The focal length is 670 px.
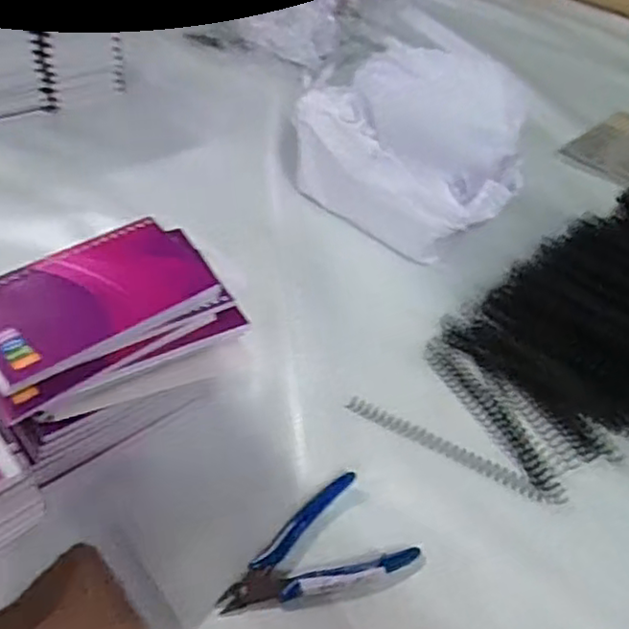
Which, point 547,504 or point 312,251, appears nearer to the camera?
point 547,504

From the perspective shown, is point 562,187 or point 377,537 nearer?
point 377,537

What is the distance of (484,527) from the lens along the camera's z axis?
446mm

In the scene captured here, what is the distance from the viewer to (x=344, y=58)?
36.84 inches

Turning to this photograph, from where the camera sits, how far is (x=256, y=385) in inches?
20.86

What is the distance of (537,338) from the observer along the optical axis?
54.0cm

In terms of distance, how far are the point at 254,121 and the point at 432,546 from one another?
594 mm

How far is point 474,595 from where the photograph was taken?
409mm

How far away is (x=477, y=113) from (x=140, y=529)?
0.519 meters

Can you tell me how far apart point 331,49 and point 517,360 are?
0.578m

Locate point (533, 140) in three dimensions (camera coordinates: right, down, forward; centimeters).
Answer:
(27.3, -21.7, 83.2)

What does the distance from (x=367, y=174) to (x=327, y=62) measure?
393mm

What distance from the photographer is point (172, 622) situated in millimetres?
391

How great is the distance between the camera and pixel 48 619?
36.6cm

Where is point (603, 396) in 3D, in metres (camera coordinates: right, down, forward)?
(0.221, 0.063, 0.511)

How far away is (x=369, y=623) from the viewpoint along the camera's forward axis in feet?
1.276

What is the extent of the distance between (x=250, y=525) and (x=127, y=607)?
3.76 inches

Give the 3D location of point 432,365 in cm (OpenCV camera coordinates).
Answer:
(9.6, 4.2, 54.4)

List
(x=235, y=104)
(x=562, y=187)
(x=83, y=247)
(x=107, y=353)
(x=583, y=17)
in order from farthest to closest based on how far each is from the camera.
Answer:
(x=583, y=17)
(x=235, y=104)
(x=562, y=187)
(x=83, y=247)
(x=107, y=353)

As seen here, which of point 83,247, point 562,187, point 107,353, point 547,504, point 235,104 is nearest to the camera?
point 107,353

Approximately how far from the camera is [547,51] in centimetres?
127.9

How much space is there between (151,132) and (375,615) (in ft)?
2.077

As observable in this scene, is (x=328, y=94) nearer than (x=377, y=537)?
No
